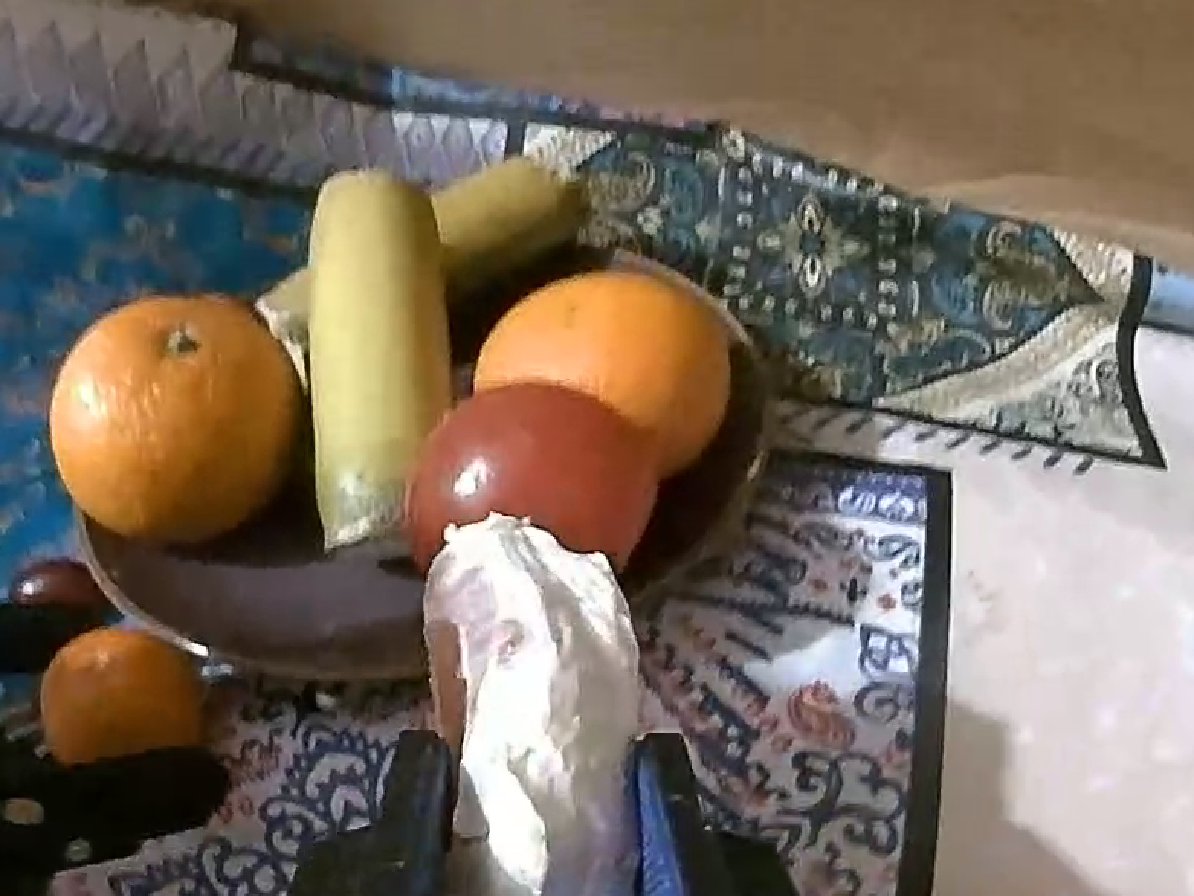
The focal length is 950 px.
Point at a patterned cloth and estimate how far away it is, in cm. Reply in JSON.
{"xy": [1138, 622], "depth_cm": 19.6}
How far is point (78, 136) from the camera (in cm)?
29.6
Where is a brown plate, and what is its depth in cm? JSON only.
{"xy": [264, 602], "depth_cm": 22.1}
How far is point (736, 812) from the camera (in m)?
0.176
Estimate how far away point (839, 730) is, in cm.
18.9
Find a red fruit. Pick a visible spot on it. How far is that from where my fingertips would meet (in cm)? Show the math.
Where the fingertips would meet: pixel (539, 796), depth ~ 12.9 cm
Red fruit: pixel (544, 457), depth ~ 17.6 cm
Forward = object depth - fingertip depth = 17.6 - 12.9 = 4.7 cm
Right of the fingertips ~ 0.1 cm
Down from the fingertips ~ -5.1 cm
Straight-line distance = sqrt(forward**2 + right**2 + down**2) = sqrt(4.7**2 + 0.1**2 + (-5.1)**2) = 6.9 cm
